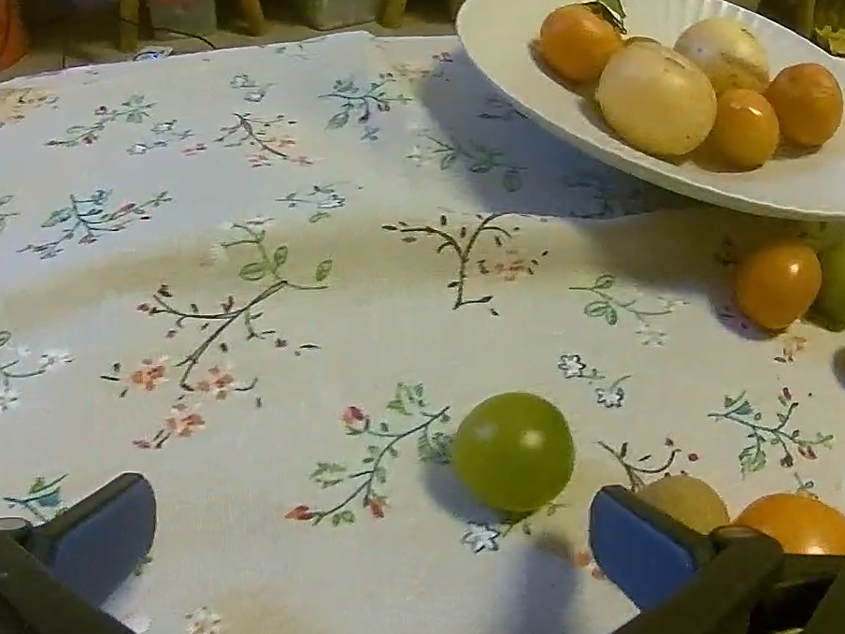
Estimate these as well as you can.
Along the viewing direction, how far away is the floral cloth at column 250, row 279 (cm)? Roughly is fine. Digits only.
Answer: 22
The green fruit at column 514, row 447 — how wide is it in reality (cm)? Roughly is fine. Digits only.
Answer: 3
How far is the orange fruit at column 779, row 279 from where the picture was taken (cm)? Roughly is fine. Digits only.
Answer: 20
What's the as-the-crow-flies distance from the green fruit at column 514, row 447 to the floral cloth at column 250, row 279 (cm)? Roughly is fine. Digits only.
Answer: 10
